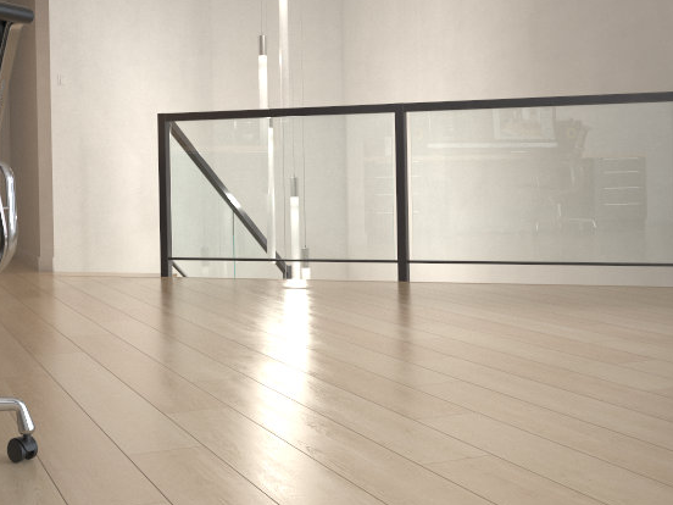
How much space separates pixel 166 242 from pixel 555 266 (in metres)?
2.43

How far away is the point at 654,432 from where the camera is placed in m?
2.55

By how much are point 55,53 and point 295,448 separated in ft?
17.4

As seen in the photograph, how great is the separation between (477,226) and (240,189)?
4.79 ft

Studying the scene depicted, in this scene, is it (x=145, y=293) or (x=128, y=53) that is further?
(x=128, y=53)

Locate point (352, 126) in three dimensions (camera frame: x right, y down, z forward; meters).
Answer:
(0.09, -0.72, 6.16)

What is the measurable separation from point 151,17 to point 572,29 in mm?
3394

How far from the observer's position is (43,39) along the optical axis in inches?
279

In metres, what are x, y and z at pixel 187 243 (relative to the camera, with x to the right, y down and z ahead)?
(-0.91, -0.06, 6.61)

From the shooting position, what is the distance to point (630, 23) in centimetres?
599

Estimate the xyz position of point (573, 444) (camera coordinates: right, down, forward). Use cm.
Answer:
(53, 43, 246)

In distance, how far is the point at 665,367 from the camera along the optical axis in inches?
132

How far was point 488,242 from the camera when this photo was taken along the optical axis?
5.92 meters

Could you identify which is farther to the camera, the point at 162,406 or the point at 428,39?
the point at 428,39

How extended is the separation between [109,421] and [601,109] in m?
3.66

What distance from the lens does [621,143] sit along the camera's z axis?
18.4 ft

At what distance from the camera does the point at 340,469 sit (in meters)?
2.30

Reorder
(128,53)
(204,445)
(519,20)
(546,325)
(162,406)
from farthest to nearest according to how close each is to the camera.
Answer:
1. (128,53)
2. (519,20)
3. (546,325)
4. (162,406)
5. (204,445)

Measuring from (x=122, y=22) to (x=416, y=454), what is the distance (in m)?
6.13

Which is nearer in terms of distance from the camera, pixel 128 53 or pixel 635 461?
pixel 635 461

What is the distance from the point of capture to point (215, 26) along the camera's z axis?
360 inches

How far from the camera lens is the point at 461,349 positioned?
3.77 m

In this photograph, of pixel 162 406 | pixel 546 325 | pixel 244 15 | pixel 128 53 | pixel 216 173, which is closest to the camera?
pixel 162 406
